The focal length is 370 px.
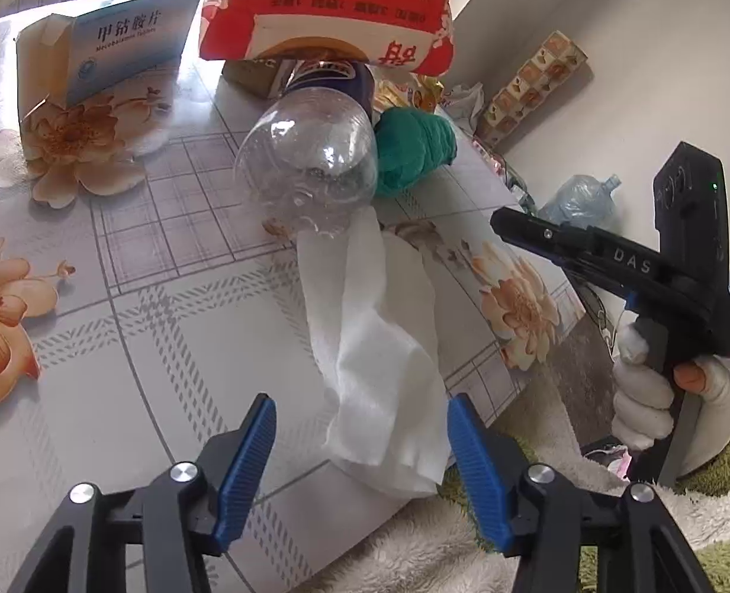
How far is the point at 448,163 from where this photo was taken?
0.913 feet

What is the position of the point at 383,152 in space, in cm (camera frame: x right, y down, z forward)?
(1.2, -9.3, 22.2)

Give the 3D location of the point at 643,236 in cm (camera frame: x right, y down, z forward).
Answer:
(133.5, -30.6, 135.0)

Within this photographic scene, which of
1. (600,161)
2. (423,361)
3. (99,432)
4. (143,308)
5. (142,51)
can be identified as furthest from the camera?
(600,161)

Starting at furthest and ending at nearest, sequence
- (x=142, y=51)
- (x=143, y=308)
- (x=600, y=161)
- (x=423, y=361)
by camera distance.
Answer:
1. (x=600, y=161)
2. (x=142, y=51)
3. (x=423, y=361)
4. (x=143, y=308)

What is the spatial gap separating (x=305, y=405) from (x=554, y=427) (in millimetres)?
241

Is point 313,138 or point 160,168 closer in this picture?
point 313,138

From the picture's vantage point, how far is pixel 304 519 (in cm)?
12.1

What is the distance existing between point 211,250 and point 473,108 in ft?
5.501

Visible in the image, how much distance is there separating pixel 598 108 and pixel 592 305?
97.1 centimetres

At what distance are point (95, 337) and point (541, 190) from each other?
1937 mm

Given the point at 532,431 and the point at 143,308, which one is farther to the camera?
the point at 532,431

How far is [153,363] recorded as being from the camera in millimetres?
125

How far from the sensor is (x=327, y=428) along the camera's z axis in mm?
146

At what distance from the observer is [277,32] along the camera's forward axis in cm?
15.9

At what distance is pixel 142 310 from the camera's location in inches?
5.24

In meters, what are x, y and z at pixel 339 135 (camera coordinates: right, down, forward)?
(-0.012, -0.075, 0.158)

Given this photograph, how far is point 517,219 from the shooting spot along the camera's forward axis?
8.22 inches

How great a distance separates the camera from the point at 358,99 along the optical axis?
190 millimetres

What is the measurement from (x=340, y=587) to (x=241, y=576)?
49 millimetres

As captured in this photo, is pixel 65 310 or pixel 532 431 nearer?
pixel 65 310

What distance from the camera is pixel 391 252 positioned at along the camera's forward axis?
219 millimetres

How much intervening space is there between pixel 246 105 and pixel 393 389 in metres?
0.232
